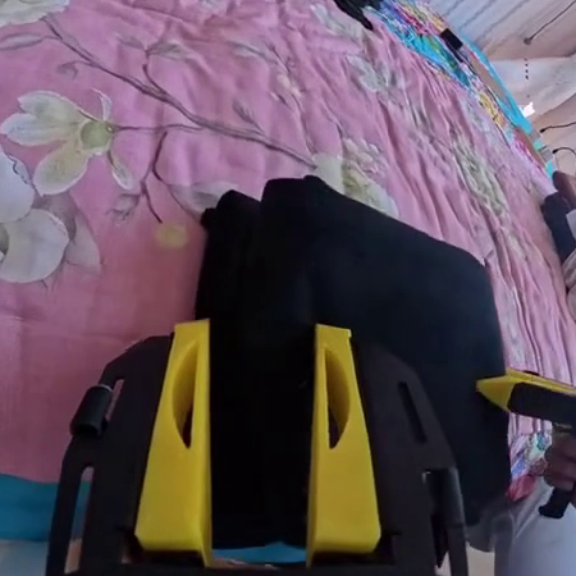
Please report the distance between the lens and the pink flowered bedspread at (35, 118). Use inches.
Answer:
8.6 in
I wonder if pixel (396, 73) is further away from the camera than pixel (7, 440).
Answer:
yep
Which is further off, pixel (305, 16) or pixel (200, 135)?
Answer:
pixel (305, 16)
